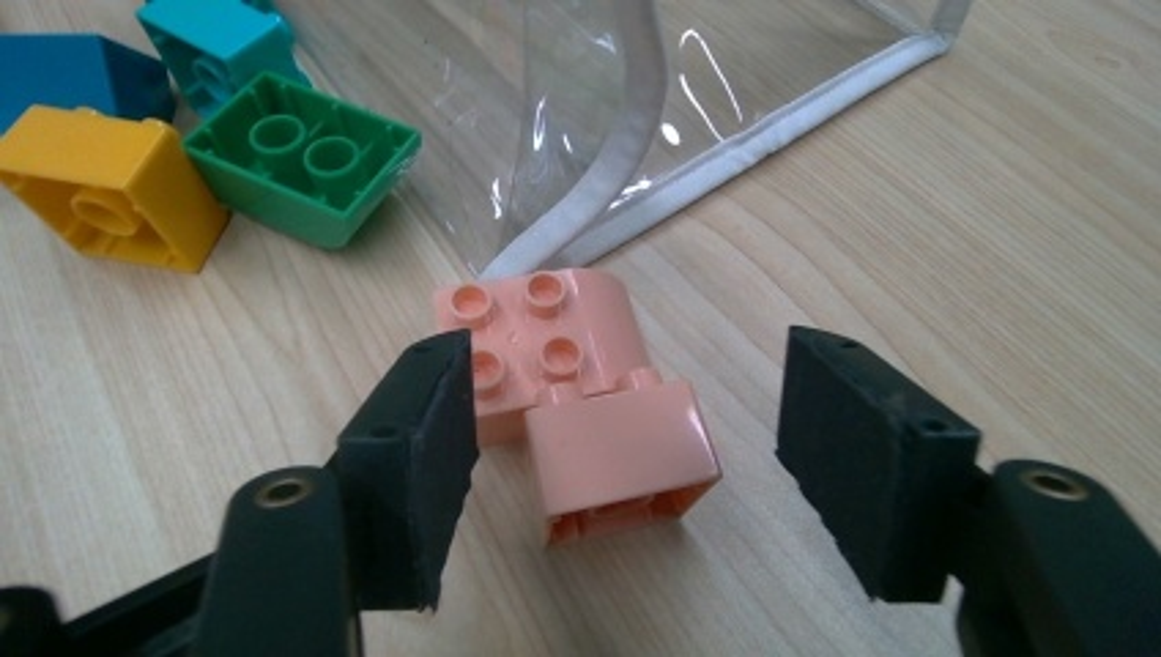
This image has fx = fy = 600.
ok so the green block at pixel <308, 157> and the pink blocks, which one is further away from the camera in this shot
The green block
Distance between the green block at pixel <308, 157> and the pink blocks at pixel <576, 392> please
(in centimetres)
8.7 centimeters
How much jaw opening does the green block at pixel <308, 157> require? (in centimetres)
4.8 centimeters
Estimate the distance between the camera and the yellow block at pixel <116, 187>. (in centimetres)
12.4 centimeters
